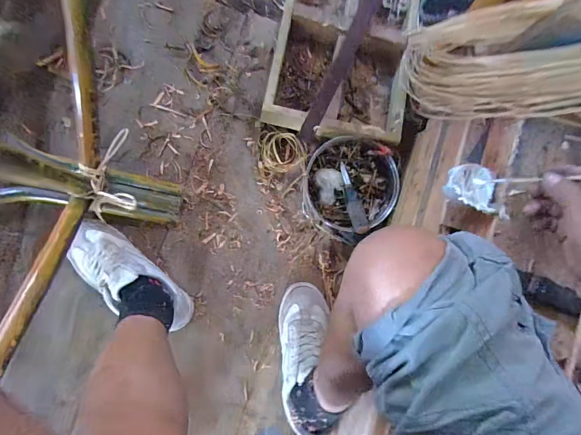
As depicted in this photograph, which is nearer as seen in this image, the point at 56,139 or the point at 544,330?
the point at 544,330

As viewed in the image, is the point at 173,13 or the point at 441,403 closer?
the point at 441,403

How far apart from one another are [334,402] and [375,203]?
0.356m

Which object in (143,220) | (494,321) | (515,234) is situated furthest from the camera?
(143,220)

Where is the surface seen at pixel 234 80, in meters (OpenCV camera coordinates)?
(-0.108, -0.266, 0.685)

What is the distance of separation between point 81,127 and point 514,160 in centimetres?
56.7

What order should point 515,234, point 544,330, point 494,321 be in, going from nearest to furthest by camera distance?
point 494,321, point 544,330, point 515,234

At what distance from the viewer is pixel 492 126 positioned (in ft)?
1.573

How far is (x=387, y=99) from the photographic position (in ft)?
2.276

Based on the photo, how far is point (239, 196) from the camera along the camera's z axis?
0.675 metres

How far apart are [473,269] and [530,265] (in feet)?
0.492

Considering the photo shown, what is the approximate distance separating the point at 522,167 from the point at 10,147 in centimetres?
54.1

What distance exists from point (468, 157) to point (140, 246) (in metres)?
0.577

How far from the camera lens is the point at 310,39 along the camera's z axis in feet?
2.244

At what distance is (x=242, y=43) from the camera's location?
2.286 feet

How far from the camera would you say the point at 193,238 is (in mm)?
664

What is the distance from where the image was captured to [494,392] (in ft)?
0.946

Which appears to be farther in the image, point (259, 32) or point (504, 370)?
point (259, 32)

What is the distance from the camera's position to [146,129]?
0.659 meters

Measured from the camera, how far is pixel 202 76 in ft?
2.207

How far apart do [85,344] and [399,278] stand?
60.2cm

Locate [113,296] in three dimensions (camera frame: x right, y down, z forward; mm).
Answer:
(-278, 124, 556)

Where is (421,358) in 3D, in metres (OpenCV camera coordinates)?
(0.113, 0.122, 0.305)
